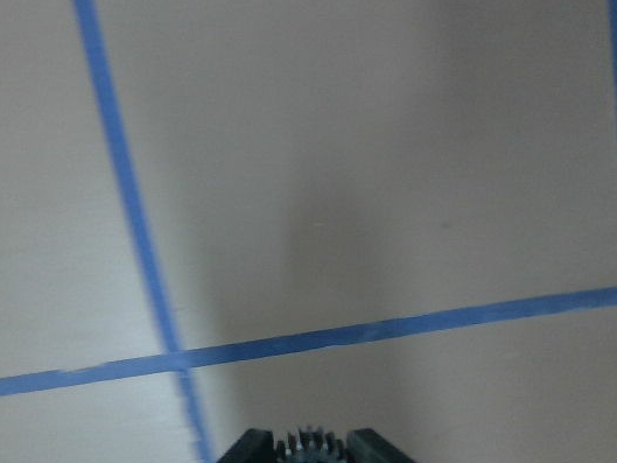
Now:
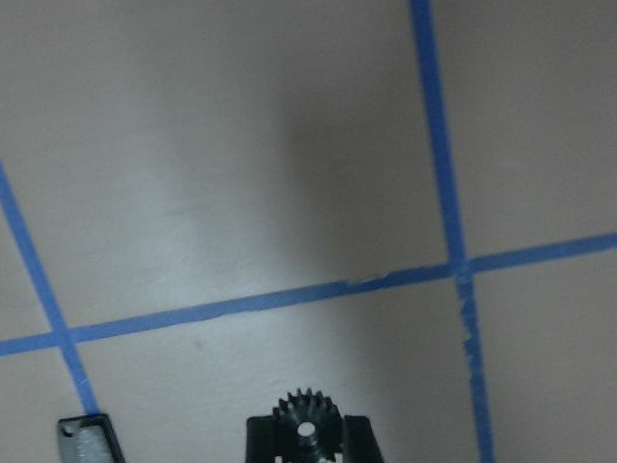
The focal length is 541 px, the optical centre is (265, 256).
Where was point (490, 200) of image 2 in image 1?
[198, 290]
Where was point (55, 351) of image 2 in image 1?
out of view
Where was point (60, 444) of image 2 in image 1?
out of view
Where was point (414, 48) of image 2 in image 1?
[105, 134]
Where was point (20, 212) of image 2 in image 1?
out of view
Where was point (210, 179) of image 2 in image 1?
out of view
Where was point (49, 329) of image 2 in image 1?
out of view
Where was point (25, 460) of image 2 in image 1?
out of view
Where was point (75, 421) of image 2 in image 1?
out of view
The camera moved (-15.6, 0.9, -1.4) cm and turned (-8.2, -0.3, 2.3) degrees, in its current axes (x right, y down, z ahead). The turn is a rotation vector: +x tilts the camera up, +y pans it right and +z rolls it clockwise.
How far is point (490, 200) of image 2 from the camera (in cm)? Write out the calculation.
Same point in image 1: (198, 290)
Lens distortion: small
With the camera's turn undone = (198, 290) rotated by (8.2, 0.3, -2.3) degrees = (201, 215)
Disparity in x = 201 - 490 = -289 px
Pixels from centre = 201 - 265 = -64 px
Depth = (focal length * move right - pixels from centre * move ahead) / disparity = (541 * (-15.6) - (-64) * (-1.4)) / (-289) = (-8439.6 - 89.6) / (-289) = -8529.2 / (-289) = 29.5 cm
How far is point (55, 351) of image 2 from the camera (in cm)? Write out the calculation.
Same point in image 1: out of view, so can't triangulate
Depth by eye ~ 33.3 cm
